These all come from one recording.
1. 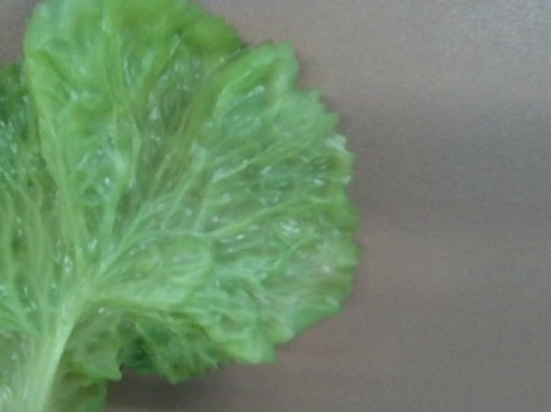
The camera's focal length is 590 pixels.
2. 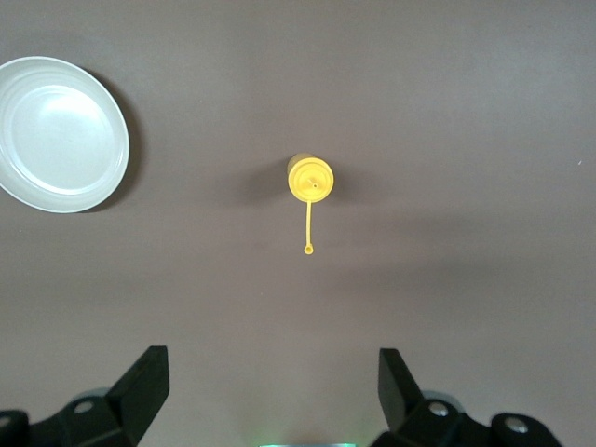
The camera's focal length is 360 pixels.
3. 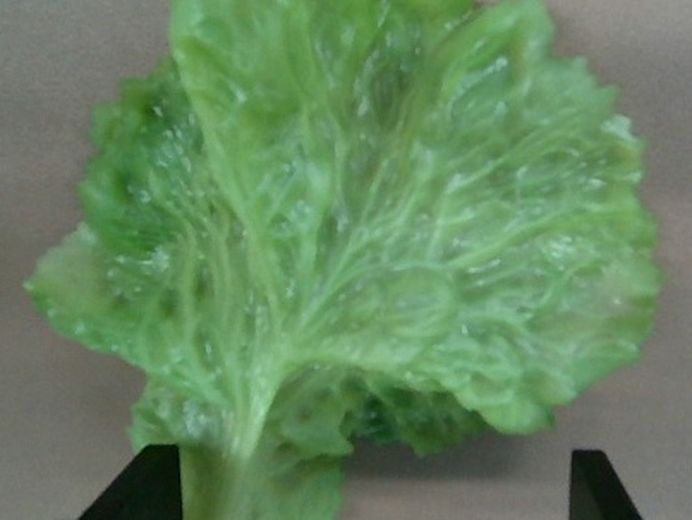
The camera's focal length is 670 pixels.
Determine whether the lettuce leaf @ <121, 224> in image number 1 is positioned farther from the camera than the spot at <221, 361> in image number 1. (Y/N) N
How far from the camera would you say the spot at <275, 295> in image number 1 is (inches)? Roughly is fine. 6
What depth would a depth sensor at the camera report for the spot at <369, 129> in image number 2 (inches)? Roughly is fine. 20
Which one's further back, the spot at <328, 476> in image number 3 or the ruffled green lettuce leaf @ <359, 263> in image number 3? spot at <328, 476> in image number 3
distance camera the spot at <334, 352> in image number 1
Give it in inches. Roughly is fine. 8
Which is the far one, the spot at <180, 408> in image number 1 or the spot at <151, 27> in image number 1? spot at <180, 408> in image number 1
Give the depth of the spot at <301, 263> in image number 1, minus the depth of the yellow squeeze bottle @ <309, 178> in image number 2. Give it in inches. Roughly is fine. -8
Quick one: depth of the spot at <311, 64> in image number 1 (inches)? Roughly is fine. 6
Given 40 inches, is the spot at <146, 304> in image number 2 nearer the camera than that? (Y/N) Y
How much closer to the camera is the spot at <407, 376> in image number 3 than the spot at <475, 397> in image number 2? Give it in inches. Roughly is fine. 19
